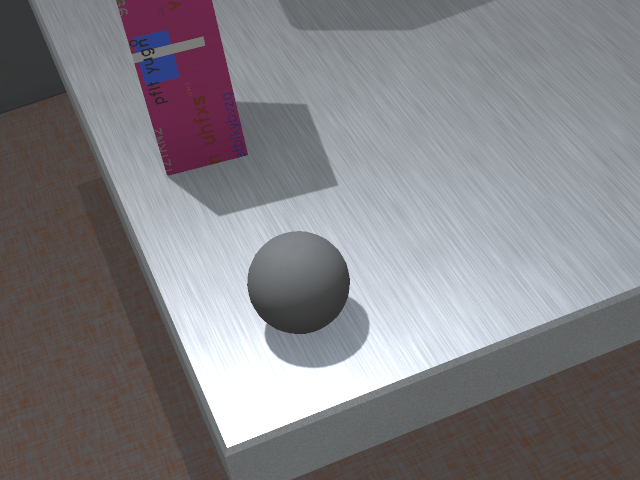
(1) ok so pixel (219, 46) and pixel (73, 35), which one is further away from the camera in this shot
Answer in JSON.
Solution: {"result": "pixel (73, 35)"}
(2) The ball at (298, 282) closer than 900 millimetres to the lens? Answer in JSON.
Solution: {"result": true}
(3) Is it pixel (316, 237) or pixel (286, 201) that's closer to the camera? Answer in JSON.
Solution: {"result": "pixel (316, 237)"}
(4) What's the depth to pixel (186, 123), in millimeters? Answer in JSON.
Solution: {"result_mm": 573}
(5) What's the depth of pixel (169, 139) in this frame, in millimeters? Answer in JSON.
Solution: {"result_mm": 577}
